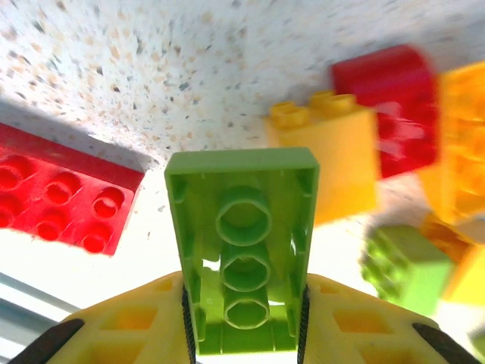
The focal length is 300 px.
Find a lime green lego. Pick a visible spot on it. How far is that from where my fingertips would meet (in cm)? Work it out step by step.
Where the fingertips would meet: pixel (246, 290), depth ≈ 9.3 cm
Lime green lego: pixel (243, 204), depth ≈ 7.4 cm
Forward = object depth − fingertip depth = 7.4 − 9.3 = -1.9 cm
Right of the fingertips ≈ -0.1 cm
Down from the fingertips ≈ -2.9 cm
Straight-line distance = √(forward² + right² + down²) = √((-1.9)² + (-0.1)² + (-2.9)²) = 3.5 cm
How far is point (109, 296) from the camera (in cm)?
14.8
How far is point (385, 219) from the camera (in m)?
0.148
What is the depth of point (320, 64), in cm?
11.7
